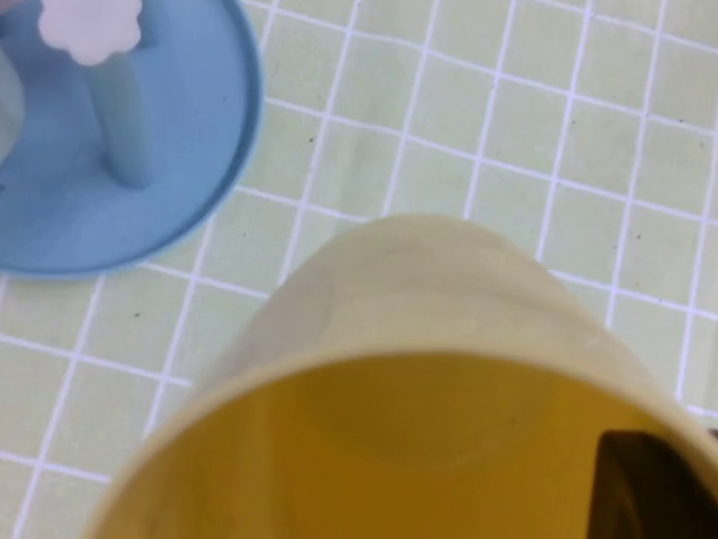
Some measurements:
Camera distance of the blue stand at pixel (179,143), in mm? Return JSON.
Answer:
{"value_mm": 422}
Camera distance of pixel (67,179), in mm? Return JSON.
Answer:
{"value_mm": 408}
Camera distance of pixel (85,138), in mm? Return JSON.
Answer:
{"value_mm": 415}
Camera distance of pixel (309,58), in mm? Return JSON.
Answer:
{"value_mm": 446}
